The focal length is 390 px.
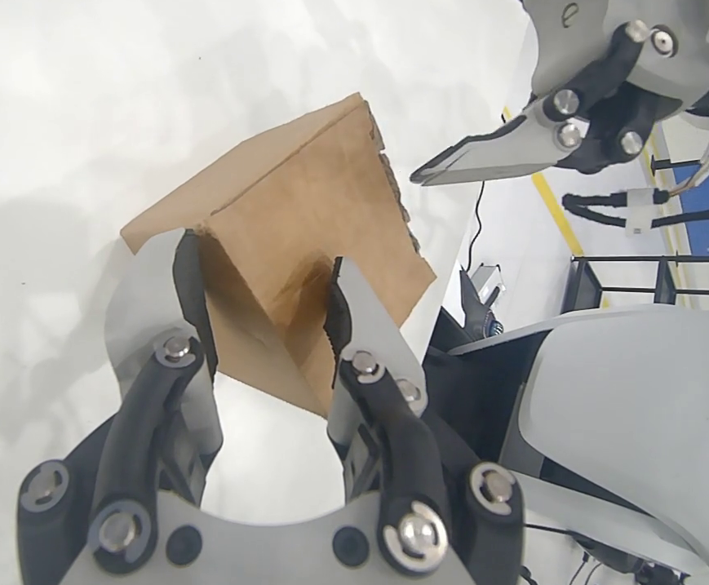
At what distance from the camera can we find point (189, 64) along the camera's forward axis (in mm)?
163

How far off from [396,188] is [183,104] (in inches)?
4.11

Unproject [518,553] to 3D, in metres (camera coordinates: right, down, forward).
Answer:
(0.026, 0.042, 0.069)

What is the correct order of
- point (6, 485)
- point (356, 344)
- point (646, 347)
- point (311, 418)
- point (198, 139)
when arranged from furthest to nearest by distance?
point (646, 347) → point (311, 418) → point (198, 139) → point (6, 485) → point (356, 344)

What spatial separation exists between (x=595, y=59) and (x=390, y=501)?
0.156 m

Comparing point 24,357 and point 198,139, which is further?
point 198,139

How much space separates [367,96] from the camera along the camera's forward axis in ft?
0.847

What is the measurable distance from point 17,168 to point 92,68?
0.168 feet

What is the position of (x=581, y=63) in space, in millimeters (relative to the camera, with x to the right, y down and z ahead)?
(80, -80, 145)

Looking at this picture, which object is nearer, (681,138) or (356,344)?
(356,344)

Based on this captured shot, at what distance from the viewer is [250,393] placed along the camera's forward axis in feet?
0.667

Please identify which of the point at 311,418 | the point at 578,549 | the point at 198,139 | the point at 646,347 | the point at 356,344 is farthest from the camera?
the point at 578,549

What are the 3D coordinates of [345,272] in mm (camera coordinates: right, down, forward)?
(-3, -6, 116)

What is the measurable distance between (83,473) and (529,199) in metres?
2.050

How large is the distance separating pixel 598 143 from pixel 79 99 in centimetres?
19.3

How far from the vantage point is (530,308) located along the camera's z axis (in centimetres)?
194.8

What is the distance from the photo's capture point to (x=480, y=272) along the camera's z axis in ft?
5.107

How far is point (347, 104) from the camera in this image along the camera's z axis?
133mm

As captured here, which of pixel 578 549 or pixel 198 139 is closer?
pixel 198 139

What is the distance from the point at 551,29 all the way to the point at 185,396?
0.185 metres

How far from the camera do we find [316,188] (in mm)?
121

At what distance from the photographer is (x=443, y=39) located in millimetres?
325

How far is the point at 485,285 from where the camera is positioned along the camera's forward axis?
151.7cm
